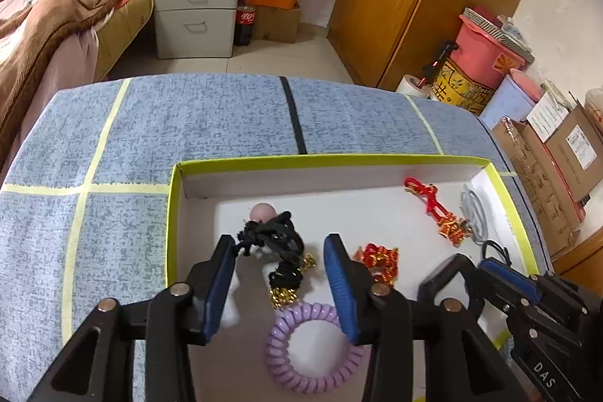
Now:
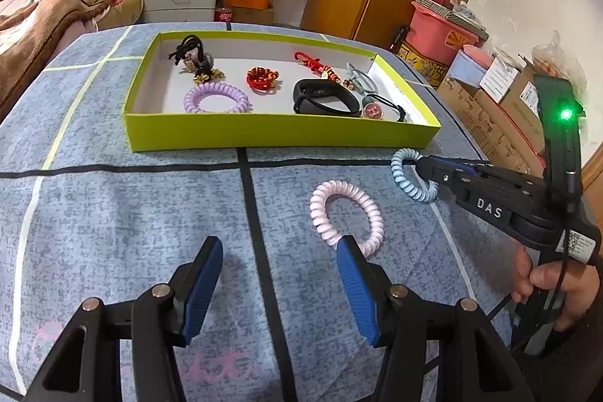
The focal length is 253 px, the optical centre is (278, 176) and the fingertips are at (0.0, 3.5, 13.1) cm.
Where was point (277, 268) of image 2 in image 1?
out of view
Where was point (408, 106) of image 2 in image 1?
[511, 242]
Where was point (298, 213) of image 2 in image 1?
out of view
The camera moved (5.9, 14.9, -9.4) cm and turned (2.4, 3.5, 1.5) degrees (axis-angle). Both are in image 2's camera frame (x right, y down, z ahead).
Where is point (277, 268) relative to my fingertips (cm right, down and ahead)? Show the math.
In image 1: out of view, so can't triangulate
Depth by eye ≈ 13.1 cm
Right of the camera ≈ 0.0 cm
Down from the camera ≈ 5.0 cm
From the fingertips = (right, down, depth) - fingertips = (0.0, 5.0, 13.1) - (0.0, 3.5, 13.1) = (0.0, 1.5, 0.0) cm
Would the fingertips close on that exact spot? maybe
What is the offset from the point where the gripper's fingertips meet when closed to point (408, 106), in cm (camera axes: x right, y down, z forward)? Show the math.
In image 1: (511, 242)
Lens distortion: too large to triangulate
Depth by eye ≈ 25.6 cm
Right of the camera ≈ 15.0 cm
Down from the camera ≈ -8.1 cm
From the fingertips = (right, down, depth) - fingertips = (15.0, -8.1, 25.6) - (0.0, 3.5, 13.1) = (15.0, -11.6, 12.5) cm
Would the fingertips close on that exact spot? no
